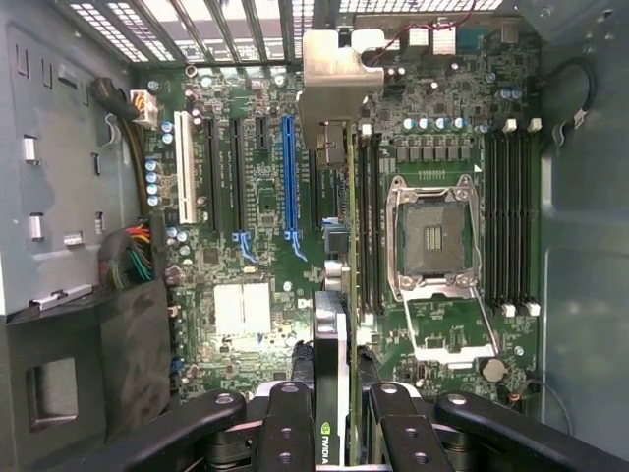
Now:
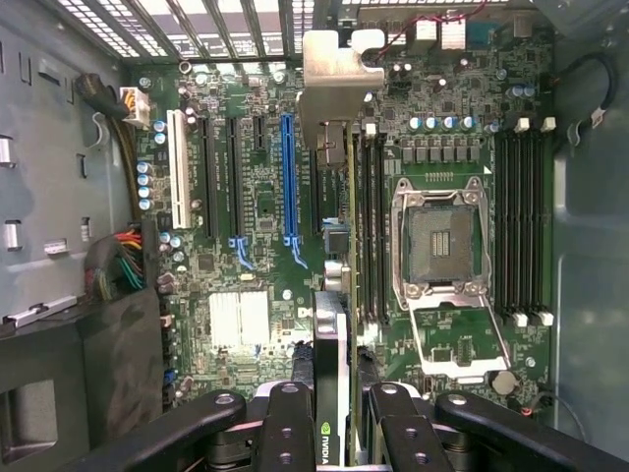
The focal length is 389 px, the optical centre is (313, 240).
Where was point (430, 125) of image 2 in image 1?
[423, 125]
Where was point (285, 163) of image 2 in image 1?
[286, 162]
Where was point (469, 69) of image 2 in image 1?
[460, 72]
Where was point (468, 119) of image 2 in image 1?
[459, 120]
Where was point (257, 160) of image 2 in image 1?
[259, 159]
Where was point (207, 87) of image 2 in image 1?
[212, 89]
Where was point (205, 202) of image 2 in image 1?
[210, 198]
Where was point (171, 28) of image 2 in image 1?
[178, 34]
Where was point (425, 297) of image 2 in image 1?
[418, 289]
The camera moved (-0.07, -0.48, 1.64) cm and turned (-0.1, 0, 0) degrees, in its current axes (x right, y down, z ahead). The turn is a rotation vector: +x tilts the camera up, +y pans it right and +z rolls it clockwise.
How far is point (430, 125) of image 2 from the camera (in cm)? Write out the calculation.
Match in image 1: (423, 125)
Lens distortion: small
Corrected for the turn = (423, 125) rotated by (0.1, 0, 0) degrees = (423, 124)
Shift in x = 423 − 430 = -7 px, too small to triangulate
Depth by eye ≈ 28.8 cm
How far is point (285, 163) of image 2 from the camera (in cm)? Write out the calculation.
Match in image 1: (286, 162)
Lens distortion: small
Corrected for the turn = (286, 162) rotated by (0.1, 0, 0) degrees = (286, 161)
Shift in y = 161 − 163 = -2 px, too small to triangulate
Depth by eye ≈ 29.2 cm
